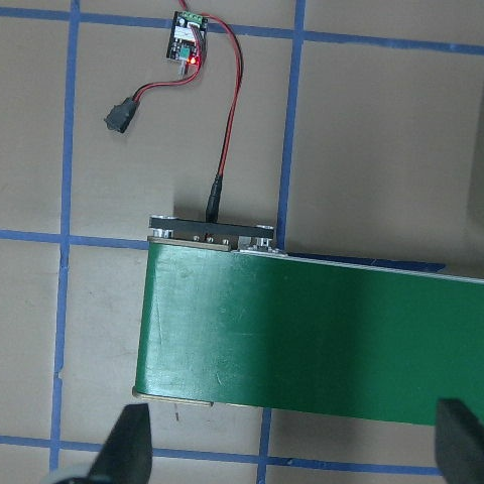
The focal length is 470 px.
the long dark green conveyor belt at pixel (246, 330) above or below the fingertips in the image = above
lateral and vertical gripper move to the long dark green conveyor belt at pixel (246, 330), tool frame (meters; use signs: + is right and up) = [-0.02, -0.06]
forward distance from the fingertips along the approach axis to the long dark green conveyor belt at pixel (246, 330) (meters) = 0.29
